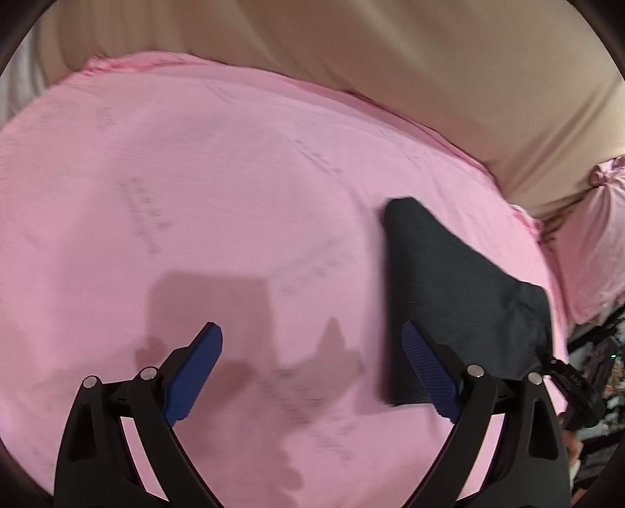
- How far apart are the point at (429, 196) and the point at (476, 196) in real space, point to point? Don't use digits.
- Six inches
- How far is the point at (476, 196) from where the picture was taken? Don't use digits.
- Fifteen inches
- Need depth of the point at (305, 258) from the camera. Don't use digits.
- Eight inches
- How far from the camera would you say the point at (429, 196) is? Don't use digits.
- Twelve inches
- please estimate depth for the point at (217, 413)
Don't use digits.
- Four inches
- I need to know if the point at (341, 164) is closer than 6 inches to the camera. Return a boolean.
- False
- Distance from the point at (133, 323) to the point at (305, 258)? Don't use digits.
- Five inches
